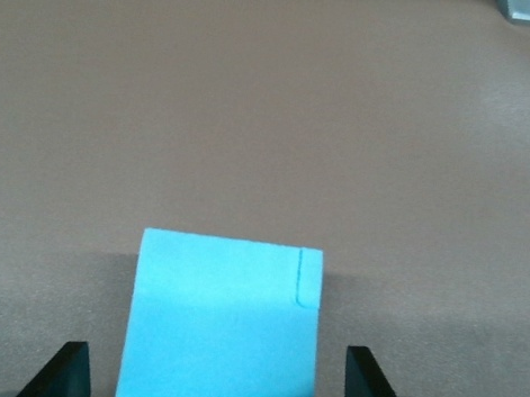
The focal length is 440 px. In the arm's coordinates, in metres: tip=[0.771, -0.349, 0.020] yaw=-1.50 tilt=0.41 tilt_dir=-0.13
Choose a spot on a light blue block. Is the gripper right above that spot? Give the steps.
Light blue block: at (217, 371)
Going straight down, the gripper lands at: (218, 367)
Offset right in the image ≈ -0.001 m
Offset up in the image ≈ 0.000 m
Image right, in the arm's axes = (cos(yaw), sin(yaw)) = (cos(-1.50), sin(-1.50)) = (0.071, -0.997)
Image up, in the arm's axes = (-sin(yaw), cos(yaw)) = (0.997, 0.071)
Move = offset right × image right + offset up × image up = -0.001 × (0.071, -0.997) + 0.000 × (0.997, 0.071) = (0.000, 0.001) m
Target = tip + move = (0.771, -0.349) + (0.000, 0.001) = (0.771, -0.348) m
Length of the move = √(0.000² + 0.001²) = 0.001 m
Lined up (within 0.02 m)? 0.001 < 0.02, so yes
